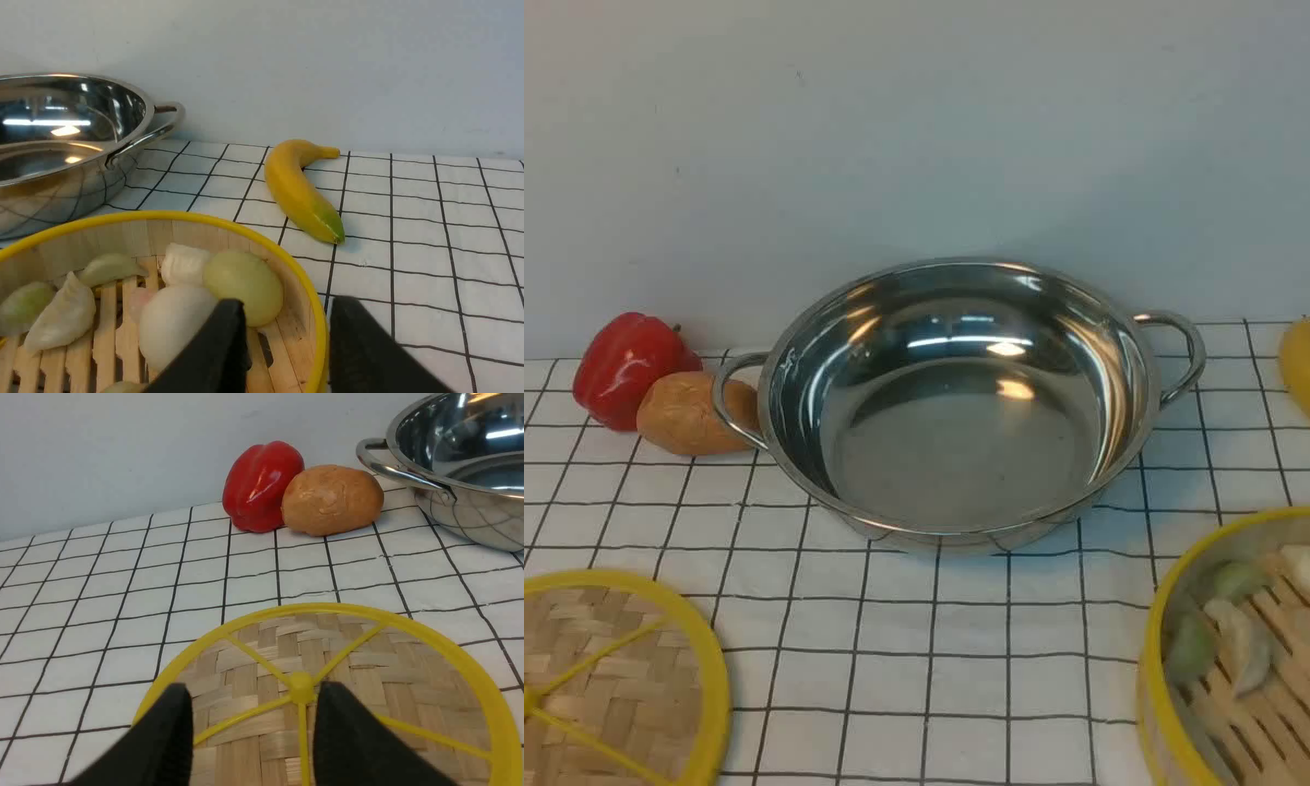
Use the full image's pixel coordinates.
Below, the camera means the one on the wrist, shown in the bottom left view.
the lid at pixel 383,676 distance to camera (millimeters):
308
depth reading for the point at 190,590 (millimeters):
446
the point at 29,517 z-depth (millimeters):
575
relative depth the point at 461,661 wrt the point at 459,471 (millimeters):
-211
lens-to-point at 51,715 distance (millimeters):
343
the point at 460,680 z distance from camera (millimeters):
298
